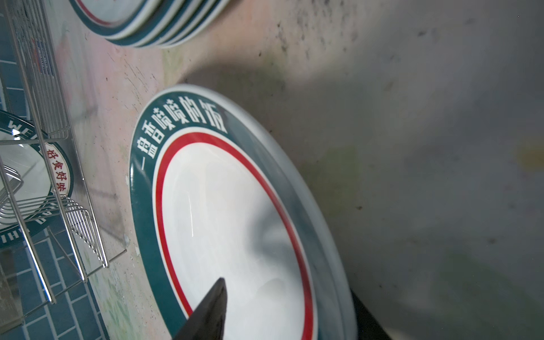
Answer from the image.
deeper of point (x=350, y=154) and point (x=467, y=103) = point (x=350, y=154)
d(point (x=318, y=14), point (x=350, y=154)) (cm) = 5.4
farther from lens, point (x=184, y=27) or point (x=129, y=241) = point (x=129, y=241)
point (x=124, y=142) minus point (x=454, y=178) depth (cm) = 15.3
